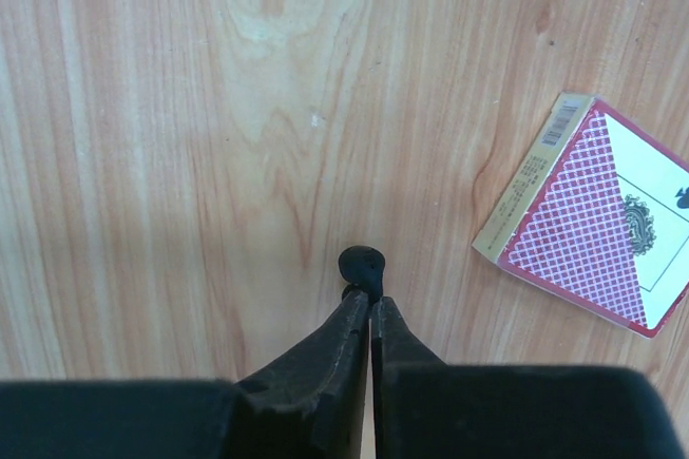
Prompt: Under 40 millimeters from my fingertips to the playing-card box at (x=611, y=221)?
Response: no

